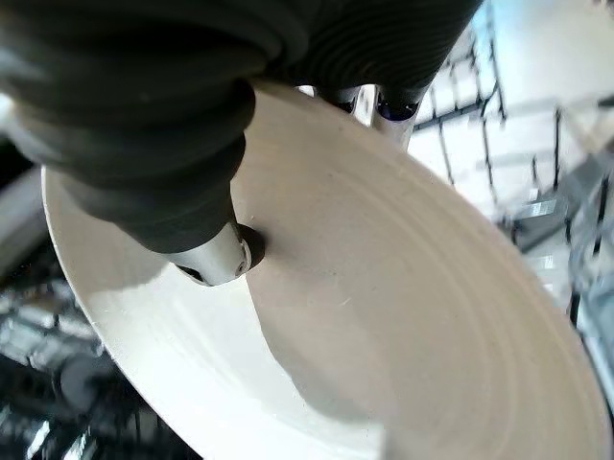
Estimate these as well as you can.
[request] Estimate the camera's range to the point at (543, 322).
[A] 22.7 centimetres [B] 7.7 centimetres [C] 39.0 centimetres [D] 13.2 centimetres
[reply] B
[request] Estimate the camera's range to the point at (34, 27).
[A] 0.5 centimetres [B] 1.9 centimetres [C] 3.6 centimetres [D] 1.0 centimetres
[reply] C
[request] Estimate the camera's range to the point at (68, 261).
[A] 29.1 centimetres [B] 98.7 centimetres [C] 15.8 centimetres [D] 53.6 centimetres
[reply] C
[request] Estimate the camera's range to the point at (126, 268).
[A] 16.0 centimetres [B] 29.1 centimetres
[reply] A
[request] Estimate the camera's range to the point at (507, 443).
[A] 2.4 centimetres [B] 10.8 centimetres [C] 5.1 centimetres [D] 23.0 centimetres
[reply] B
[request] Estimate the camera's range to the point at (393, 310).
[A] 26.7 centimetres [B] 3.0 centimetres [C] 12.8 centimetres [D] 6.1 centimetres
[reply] C
